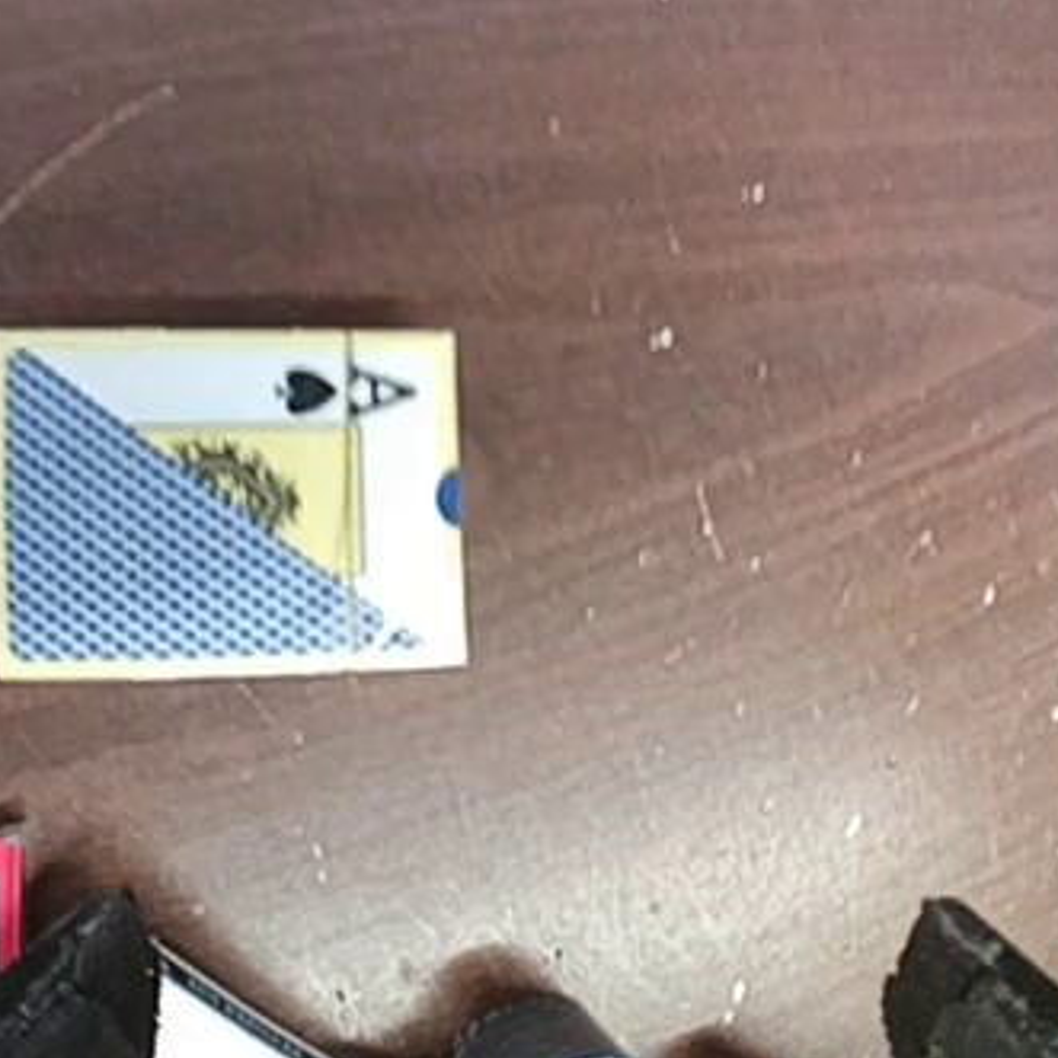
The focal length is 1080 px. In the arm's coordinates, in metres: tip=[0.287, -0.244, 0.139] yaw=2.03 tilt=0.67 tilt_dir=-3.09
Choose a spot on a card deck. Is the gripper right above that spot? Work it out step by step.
Card deck: pixel (225, 503)
Going straight down, the gripper lands at: (338, 767)
Error right in the image ≈ -0.025 m
Error up in the image ≈ 0.053 m
Image right, in the arm's axes = (cos(yaw), sin(yaw)) = (cos(2.03), sin(2.03)) = (-0.443, 0.896)
Image up, in the arm's axes = (-sin(yaw), cos(yaw)) = (-0.896, -0.443)
Move = error right × image right + error up × image up = -0.025 × (-0.443, 0.896) + 0.053 × (-0.896, -0.443) = (-0.036, -0.046) m
Goal = tip + move = (0.287, -0.244) + (-0.036, -0.046) = (0.251, -0.290) m
Distance to move = √((-0.036)² + (-0.046)²) = 0.058 m
Lined up (within 0.02 m)? 0.058 ≥ 0.02, so no
